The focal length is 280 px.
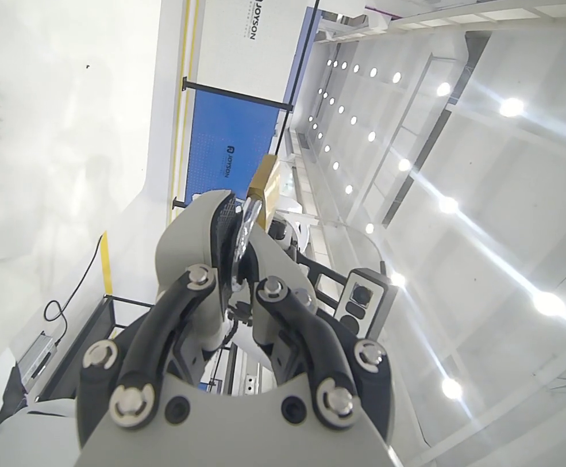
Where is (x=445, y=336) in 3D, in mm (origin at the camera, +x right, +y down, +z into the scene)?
(4299, 2745, 7904)

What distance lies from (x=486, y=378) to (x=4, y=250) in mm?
9162

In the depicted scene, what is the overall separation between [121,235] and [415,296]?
8487 mm

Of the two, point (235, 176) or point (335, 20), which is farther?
point (335, 20)

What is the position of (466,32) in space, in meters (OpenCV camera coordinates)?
(5.314, -5.767, 7.947)

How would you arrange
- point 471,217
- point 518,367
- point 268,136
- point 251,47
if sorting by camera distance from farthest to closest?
point 471,217 → point 518,367 → point 268,136 → point 251,47

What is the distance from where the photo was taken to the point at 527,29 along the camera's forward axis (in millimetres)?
6545

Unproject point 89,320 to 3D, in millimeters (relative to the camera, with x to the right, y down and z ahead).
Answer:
(-1484, 683, 1933)

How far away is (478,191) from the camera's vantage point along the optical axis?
294.42 inches

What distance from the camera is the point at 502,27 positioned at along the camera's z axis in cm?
693.9

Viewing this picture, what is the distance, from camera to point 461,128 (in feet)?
26.009

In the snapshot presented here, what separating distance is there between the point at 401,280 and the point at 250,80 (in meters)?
7.957

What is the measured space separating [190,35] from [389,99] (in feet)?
29.402

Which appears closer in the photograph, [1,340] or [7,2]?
[7,2]

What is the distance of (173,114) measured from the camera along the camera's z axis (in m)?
2.799

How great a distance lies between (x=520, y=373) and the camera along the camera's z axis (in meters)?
6.427

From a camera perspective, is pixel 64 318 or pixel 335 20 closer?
pixel 64 318

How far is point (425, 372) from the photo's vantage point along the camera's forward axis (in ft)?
26.547

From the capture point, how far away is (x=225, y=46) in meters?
2.586

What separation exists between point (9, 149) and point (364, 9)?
11.308 meters

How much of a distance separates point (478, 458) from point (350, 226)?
22.940 ft

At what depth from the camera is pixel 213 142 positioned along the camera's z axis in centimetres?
314.5

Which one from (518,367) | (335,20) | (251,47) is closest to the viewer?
(251,47)
